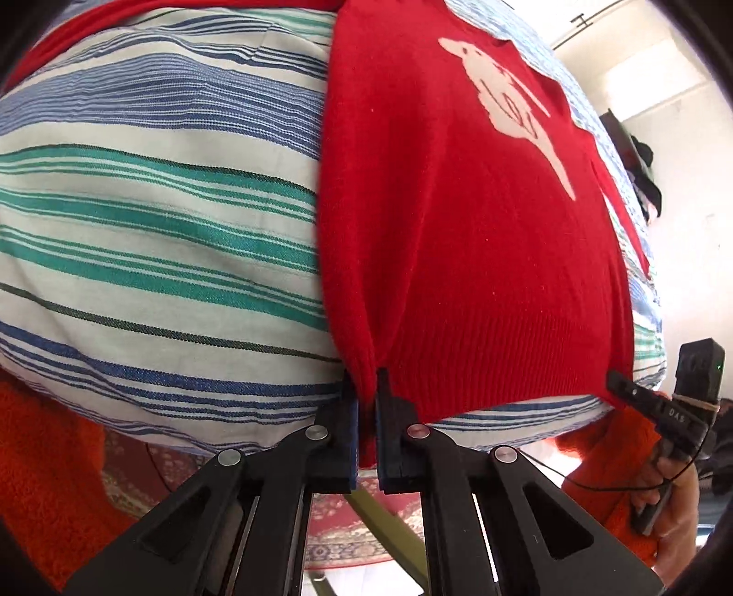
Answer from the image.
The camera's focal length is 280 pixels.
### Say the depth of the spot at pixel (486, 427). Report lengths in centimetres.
Around 13.6 centimetres

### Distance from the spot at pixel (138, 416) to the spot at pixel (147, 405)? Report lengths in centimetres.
Around 1.0 centimetres

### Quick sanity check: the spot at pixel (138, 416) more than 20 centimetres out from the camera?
No

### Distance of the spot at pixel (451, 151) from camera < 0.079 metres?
No

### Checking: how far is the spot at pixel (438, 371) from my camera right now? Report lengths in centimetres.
Around 11.9 centimetres

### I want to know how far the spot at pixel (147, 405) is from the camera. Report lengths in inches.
Around 2.9 inches

